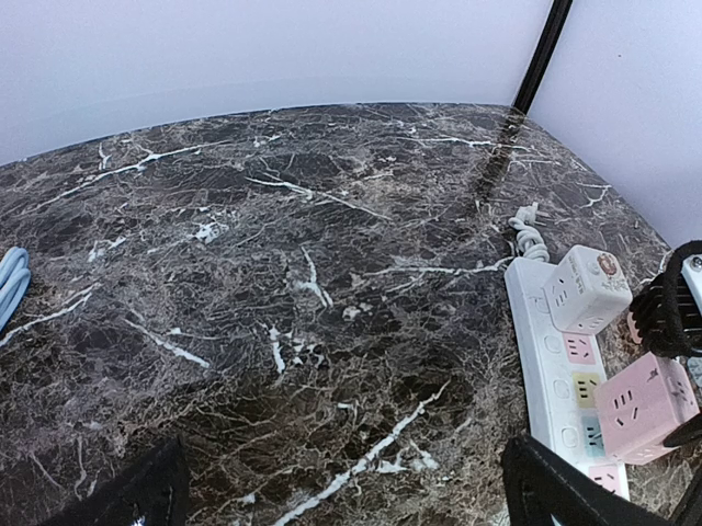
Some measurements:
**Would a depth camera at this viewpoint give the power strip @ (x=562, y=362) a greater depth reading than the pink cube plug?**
yes

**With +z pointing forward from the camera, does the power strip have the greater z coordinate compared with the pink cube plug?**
yes

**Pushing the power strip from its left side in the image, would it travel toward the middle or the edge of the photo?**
the edge

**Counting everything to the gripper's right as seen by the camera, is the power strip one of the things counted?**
yes

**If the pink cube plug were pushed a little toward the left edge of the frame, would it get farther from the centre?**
no

